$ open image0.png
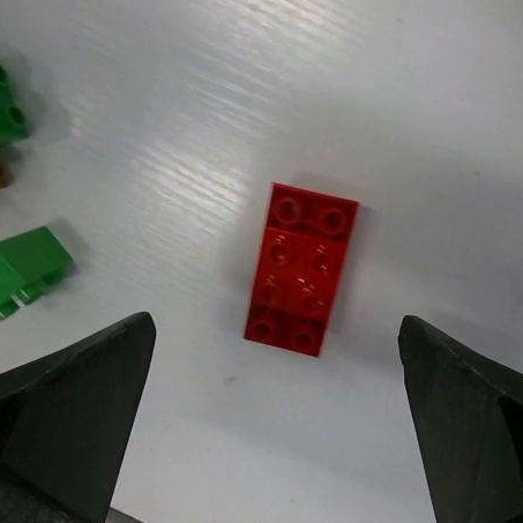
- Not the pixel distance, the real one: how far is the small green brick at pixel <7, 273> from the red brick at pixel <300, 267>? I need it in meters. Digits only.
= 0.112
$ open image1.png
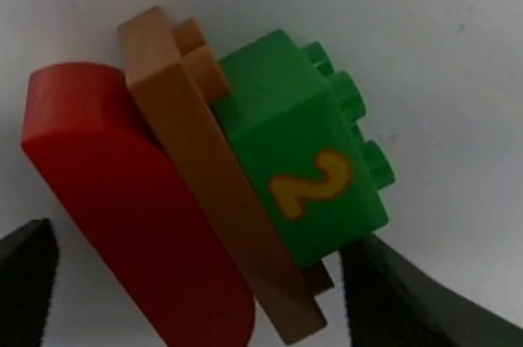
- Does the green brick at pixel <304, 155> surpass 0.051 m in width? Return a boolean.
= False
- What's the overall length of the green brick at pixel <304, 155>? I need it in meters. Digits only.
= 0.042
